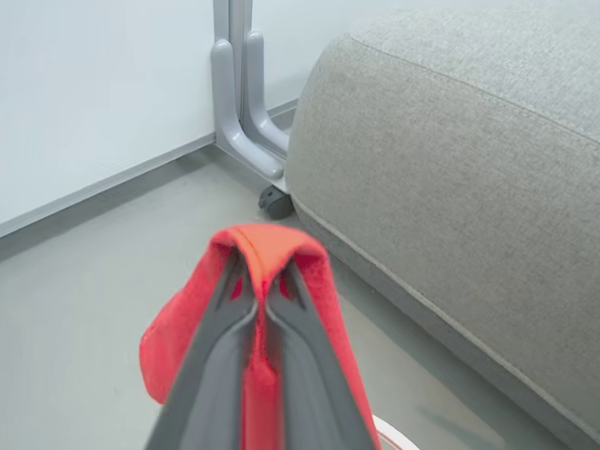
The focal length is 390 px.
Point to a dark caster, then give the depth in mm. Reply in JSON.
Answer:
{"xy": [275, 201], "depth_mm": 642}

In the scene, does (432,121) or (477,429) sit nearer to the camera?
(432,121)

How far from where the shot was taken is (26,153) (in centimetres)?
46.3

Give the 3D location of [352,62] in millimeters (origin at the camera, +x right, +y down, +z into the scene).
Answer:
(53, -167, 414)

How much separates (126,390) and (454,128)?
0.442m

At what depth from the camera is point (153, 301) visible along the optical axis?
0.521 m

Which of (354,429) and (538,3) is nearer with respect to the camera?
(354,429)

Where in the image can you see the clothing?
(168, 339)

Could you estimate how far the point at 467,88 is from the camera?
0.353m

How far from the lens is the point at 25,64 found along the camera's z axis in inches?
16.17

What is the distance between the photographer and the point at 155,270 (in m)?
0.558

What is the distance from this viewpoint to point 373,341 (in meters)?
0.530

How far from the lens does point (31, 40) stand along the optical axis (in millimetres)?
403

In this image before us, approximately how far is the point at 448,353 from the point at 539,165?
303 millimetres

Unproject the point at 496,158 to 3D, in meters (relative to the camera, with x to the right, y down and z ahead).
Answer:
(0.158, -0.054, 0.337)

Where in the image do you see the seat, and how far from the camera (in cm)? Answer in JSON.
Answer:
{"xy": [534, 195], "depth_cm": 32.4}

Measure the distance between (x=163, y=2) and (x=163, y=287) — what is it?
0.387 m

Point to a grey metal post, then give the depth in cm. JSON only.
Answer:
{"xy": [240, 116], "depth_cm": 71.7}

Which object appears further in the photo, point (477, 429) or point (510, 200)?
point (477, 429)

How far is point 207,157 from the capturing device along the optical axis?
760 mm

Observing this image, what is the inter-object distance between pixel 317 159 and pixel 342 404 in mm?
421
